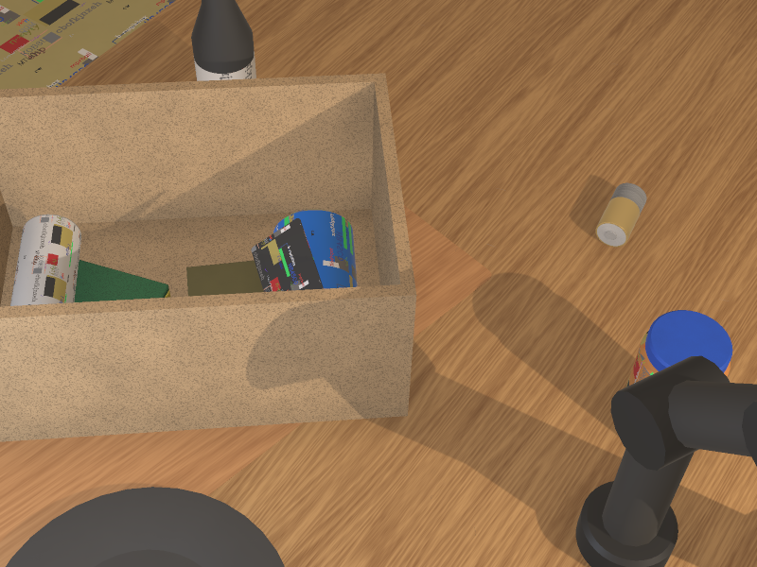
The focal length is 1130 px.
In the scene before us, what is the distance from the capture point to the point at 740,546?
0.921 meters

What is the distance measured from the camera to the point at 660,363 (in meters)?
0.891

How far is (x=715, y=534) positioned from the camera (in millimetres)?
928

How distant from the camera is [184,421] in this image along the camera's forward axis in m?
0.970

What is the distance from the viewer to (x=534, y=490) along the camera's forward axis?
3.116 feet

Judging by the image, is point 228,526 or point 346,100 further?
point 346,100

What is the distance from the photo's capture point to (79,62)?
7.351 feet

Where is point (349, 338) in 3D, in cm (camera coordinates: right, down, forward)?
(-2.3, 4.4, 89.9)

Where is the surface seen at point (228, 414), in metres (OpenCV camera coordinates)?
(-0.128, 0.112, 0.967)

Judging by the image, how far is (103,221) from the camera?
3.703 feet

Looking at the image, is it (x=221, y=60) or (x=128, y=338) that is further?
(x=221, y=60)

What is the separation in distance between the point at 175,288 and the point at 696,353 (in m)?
0.484

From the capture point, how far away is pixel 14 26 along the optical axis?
230.8 centimetres

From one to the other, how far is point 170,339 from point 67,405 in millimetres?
126

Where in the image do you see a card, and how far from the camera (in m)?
[287, 261], 0.956 m

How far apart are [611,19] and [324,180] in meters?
0.469

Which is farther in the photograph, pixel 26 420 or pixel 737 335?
pixel 737 335

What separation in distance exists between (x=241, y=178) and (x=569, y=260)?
33.1 cm
